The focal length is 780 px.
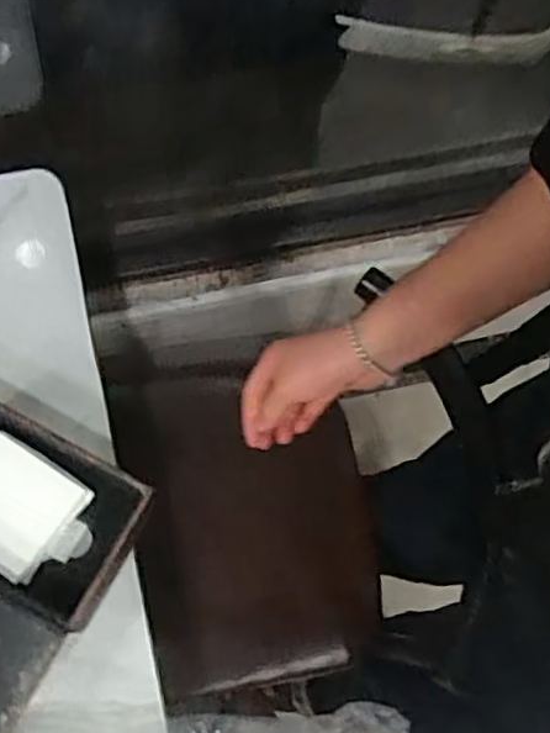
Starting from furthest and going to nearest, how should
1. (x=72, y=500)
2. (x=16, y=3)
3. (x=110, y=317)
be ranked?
(x=16, y=3) > (x=110, y=317) > (x=72, y=500)

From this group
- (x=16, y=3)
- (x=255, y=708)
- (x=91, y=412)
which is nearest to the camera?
(x=91, y=412)

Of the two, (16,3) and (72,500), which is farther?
(16,3)

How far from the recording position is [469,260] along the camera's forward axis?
1.662ft

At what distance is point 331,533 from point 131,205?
0.496 m

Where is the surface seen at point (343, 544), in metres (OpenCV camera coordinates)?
(0.084, 0.231, 1.001)

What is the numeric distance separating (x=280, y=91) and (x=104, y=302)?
79.2 centimetres

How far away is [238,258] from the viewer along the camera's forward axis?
1.013m

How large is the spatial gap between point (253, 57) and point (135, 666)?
47.11 inches

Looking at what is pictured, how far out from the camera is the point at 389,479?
1155mm

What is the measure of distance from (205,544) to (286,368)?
46.9 centimetres

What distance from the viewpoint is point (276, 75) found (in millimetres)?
1535

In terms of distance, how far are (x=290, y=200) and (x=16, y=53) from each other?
747 mm

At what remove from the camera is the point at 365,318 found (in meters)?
0.529

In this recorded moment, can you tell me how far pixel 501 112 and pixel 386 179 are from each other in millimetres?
956

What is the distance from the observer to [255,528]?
0.990 metres

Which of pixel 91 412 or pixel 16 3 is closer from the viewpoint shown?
pixel 91 412

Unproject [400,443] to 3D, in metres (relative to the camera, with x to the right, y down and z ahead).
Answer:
(0.187, 0.122, 1.216)

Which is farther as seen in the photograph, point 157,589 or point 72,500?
point 157,589

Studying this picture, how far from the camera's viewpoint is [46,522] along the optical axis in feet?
1.901

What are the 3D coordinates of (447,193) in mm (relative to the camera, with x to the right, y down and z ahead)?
(218, -221, 1061)

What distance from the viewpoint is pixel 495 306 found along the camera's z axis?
52.2 cm

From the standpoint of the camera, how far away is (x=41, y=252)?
2.296ft
